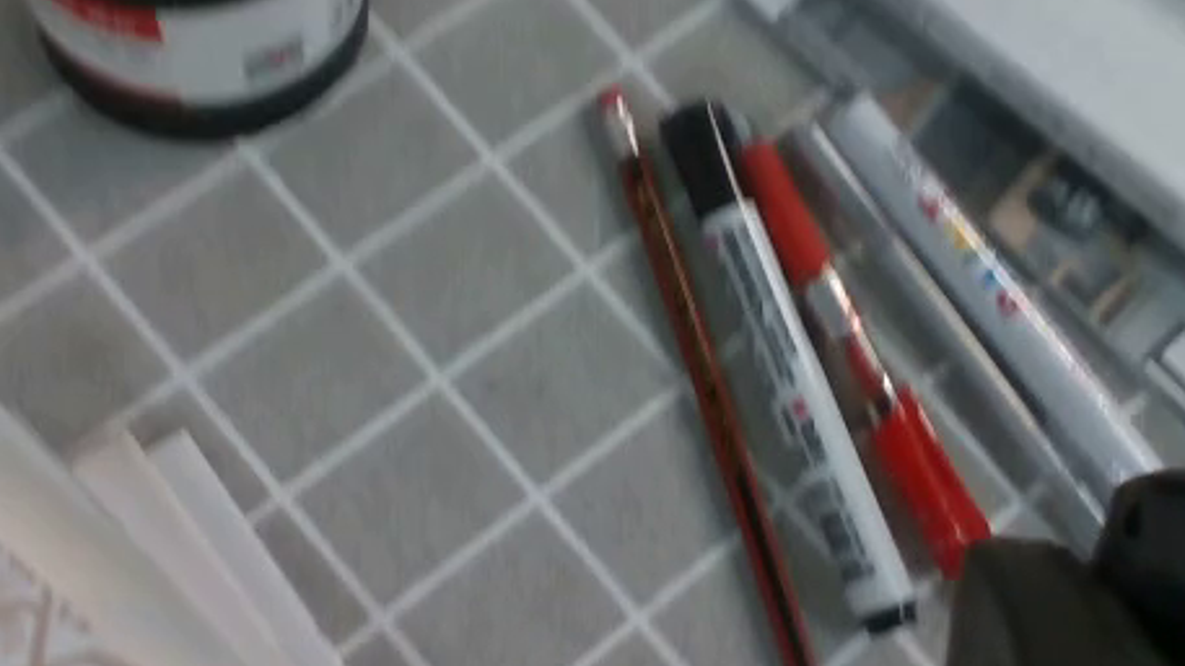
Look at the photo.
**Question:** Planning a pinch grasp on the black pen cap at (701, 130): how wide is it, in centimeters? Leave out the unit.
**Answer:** 1.9

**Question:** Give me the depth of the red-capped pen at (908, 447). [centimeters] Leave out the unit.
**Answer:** 38.6

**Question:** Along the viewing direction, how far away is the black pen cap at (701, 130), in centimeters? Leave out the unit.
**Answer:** 39.8

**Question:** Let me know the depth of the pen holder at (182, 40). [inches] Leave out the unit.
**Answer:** 13.2

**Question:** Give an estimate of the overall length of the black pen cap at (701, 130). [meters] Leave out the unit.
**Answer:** 0.028

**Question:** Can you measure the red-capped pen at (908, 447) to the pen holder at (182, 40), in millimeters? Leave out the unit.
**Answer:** 196

